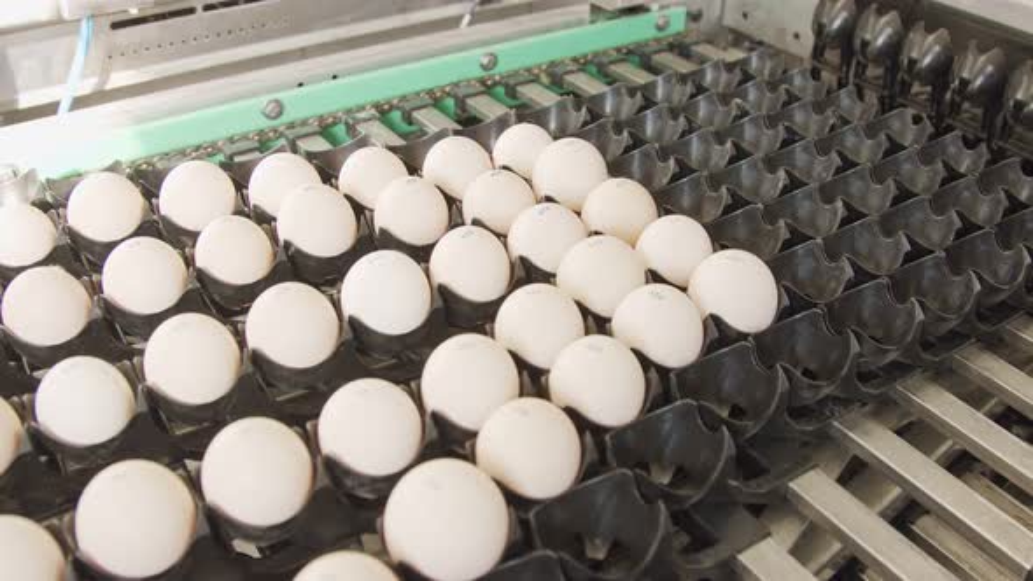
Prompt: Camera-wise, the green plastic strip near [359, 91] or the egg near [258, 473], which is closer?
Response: The egg

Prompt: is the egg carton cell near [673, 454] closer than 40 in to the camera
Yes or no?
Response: Yes

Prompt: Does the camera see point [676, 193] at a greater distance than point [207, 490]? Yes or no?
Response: Yes

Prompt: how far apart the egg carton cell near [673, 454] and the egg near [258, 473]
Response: 6.8 in

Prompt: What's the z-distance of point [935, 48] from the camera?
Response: 33.0 in

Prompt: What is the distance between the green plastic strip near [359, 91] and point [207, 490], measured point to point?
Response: 13.6 in

